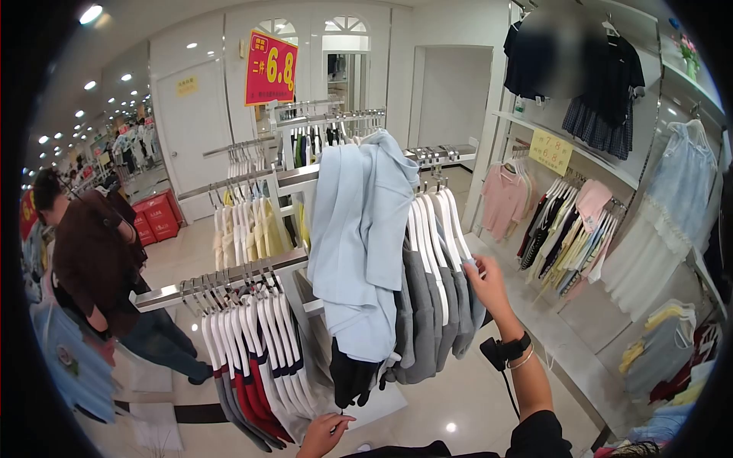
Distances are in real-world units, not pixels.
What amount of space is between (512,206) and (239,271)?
1630 millimetres

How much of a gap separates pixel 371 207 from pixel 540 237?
135.1 centimetres

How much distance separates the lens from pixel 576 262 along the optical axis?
3.235 feet

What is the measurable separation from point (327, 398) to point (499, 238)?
160.6 centimetres

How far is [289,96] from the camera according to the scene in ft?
2.237

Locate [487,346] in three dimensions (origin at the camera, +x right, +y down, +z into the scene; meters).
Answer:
(0.201, 0.227, 0.368)

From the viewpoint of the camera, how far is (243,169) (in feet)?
3.378

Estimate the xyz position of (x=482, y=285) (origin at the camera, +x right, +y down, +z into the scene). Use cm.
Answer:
(18.1, 10.8, 38.3)

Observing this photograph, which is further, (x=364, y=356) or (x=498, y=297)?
(x=498, y=297)

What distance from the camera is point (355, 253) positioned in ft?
1.155

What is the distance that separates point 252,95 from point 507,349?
80.3 cm

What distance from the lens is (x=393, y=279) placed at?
36.9 centimetres

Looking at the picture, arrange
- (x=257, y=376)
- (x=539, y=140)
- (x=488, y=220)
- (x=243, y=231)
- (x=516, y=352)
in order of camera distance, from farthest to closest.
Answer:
(x=488, y=220) → (x=539, y=140) → (x=243, y=231) → (x=257, y=376) → (x=516, y=352)

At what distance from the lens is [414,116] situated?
3099 mm

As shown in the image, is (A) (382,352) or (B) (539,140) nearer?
(A) (382,352)

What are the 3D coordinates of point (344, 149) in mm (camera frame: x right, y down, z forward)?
(-52, -109, 327)

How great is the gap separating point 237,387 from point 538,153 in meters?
1.731

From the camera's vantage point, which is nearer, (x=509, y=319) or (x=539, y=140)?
(x=509, y=319)

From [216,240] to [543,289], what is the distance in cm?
189.4

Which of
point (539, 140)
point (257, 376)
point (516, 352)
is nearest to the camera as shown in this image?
point (516, 352)

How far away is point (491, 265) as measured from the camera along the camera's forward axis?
396 mm

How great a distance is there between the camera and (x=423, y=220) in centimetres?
43.7

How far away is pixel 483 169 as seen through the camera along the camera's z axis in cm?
208.5
